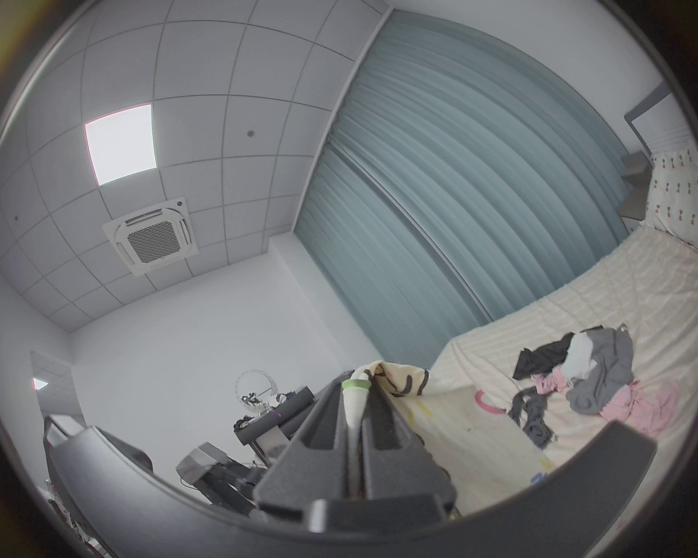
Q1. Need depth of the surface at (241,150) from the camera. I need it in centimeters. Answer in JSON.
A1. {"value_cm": 147.9}

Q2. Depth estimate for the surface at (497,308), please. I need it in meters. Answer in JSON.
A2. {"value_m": 1.308}

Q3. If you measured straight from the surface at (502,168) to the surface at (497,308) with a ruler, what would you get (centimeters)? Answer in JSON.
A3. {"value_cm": 109.1}

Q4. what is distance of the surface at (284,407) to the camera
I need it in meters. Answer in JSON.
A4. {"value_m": 1.797}

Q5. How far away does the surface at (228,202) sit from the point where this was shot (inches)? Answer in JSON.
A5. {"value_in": 74.3}

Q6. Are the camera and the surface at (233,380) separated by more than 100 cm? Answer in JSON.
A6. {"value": true}

